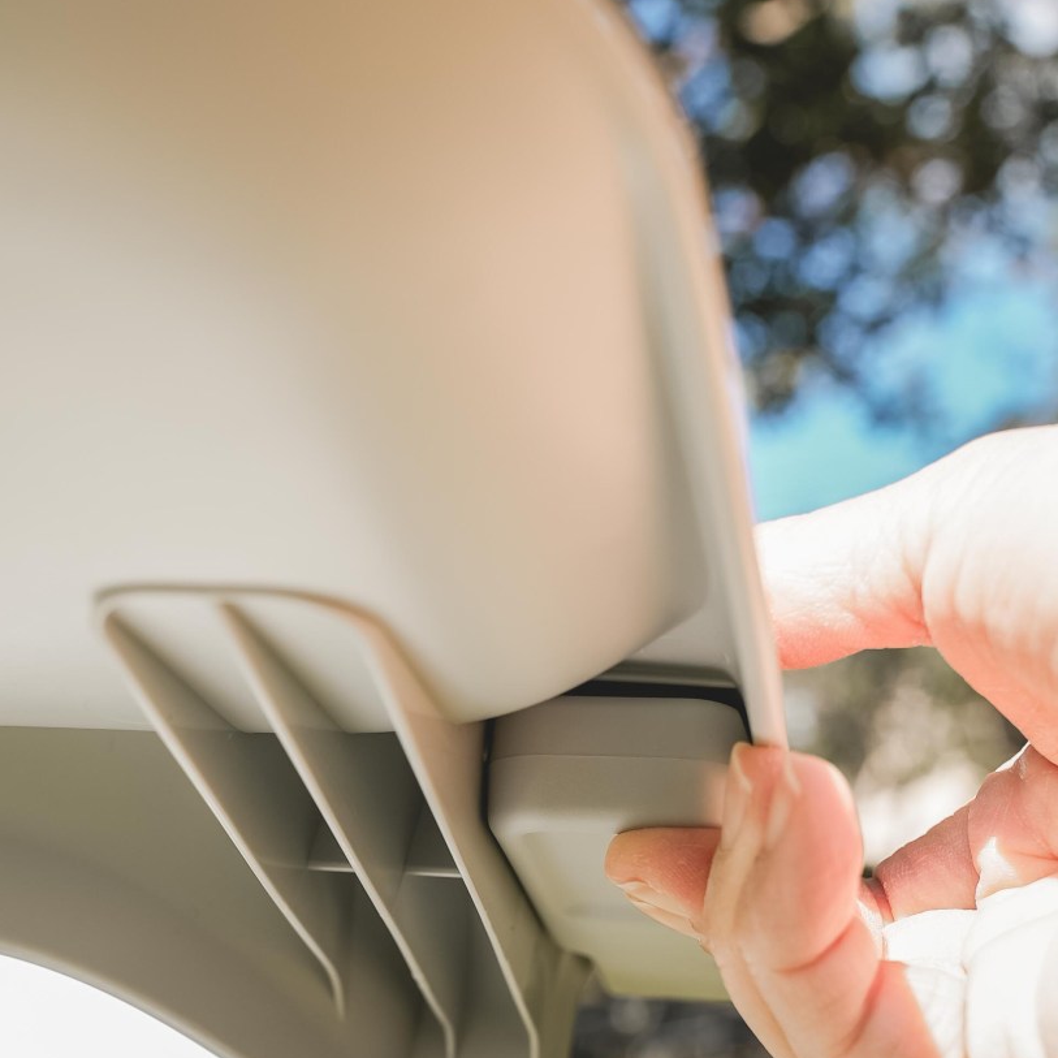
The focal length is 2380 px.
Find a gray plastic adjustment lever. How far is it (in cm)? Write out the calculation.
Position in the image: (599, 799)
Endpoints: (601, 691), (616, 993)
Size in the image = sqrt((616 - 601)^2 + (993 - 691)^2) = 302 px
Real size ≈ 4.6 cm
Distance = focal length * real size / size in the image = 2380 * 4.6 / 302 = 36.3 cm
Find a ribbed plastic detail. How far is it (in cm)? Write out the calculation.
Position in the image: (340, 794)
Endpoints: (162, 588), (540, 1028)
Size in the image = sqrt((540 - 162)^2 + (1028 - 588)^2) = 580 px
Real size ≈ 9.2 cm
Distance = focal length * real size / size in the image = 2380 * 9.2 / 580 = 37.8 cm
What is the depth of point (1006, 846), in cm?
46.6
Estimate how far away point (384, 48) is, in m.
0.24
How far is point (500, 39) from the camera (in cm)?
24.0
